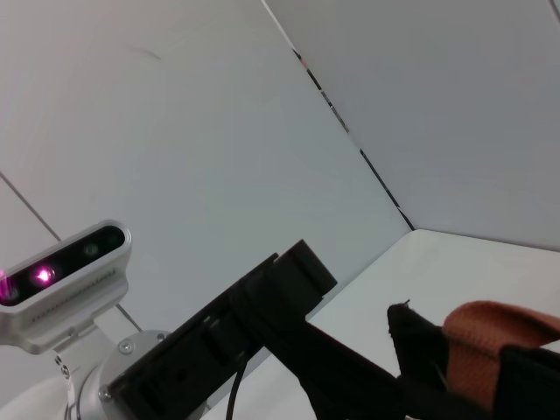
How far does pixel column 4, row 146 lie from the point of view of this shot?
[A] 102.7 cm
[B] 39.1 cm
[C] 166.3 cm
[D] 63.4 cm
D
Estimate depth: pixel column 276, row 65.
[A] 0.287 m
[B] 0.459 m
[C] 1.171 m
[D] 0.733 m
D
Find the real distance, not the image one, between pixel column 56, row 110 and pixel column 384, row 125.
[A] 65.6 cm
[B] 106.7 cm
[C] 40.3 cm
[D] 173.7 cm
C
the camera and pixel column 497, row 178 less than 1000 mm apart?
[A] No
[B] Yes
B
